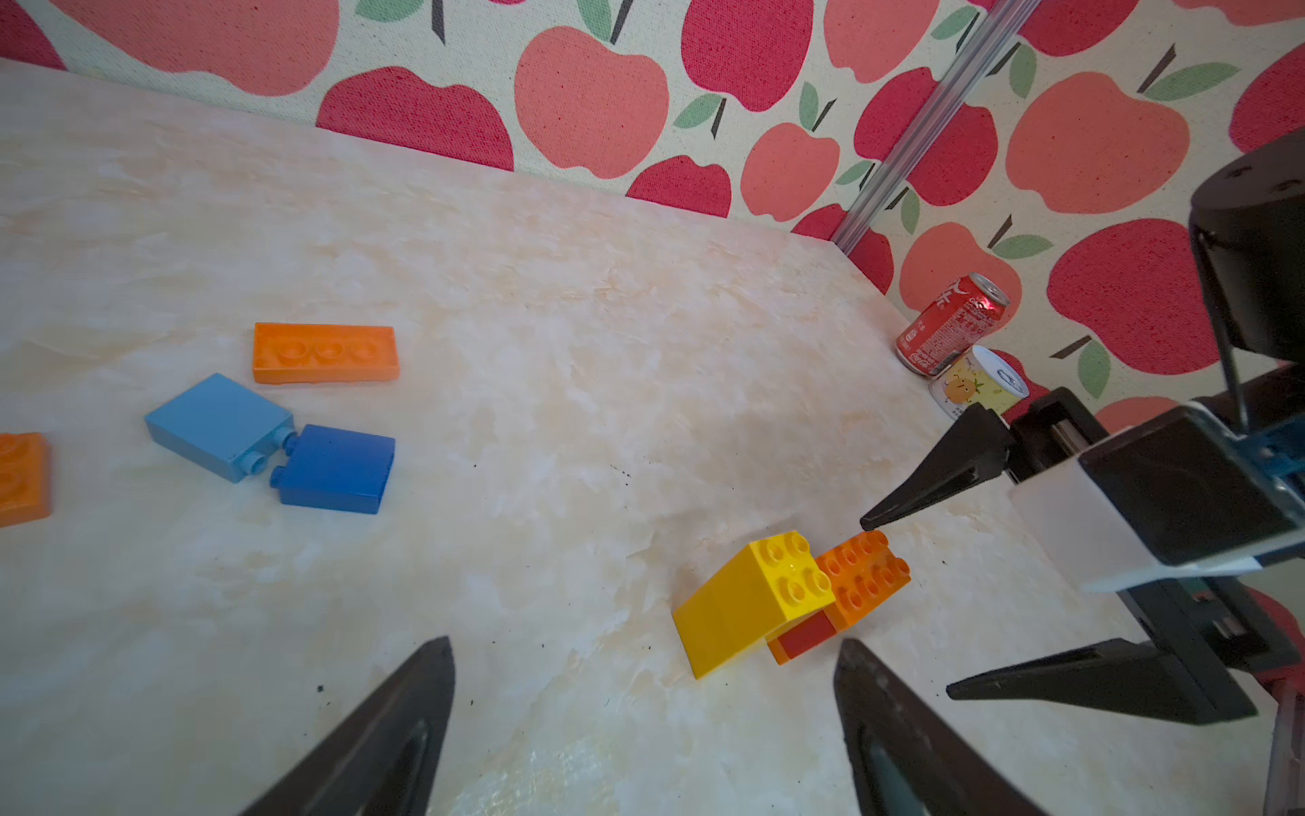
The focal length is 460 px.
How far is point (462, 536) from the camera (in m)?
0.226
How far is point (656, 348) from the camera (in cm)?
39.3
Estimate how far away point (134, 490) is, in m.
0.184
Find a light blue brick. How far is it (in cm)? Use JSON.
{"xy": [219, 423], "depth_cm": 19.9}
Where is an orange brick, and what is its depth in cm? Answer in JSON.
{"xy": [863, 570], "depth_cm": 24.1}
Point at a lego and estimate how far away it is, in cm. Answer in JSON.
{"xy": [301, 352], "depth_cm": 23.8}
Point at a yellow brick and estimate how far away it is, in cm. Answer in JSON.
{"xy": [772, 585], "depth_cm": 18.7}
